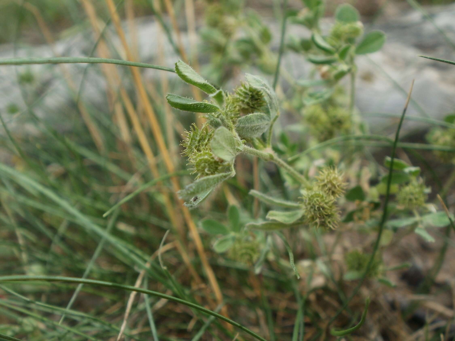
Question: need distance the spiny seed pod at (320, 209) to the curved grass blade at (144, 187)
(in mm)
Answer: 38

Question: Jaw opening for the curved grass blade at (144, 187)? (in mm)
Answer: 1

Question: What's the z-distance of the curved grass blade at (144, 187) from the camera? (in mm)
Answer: 108

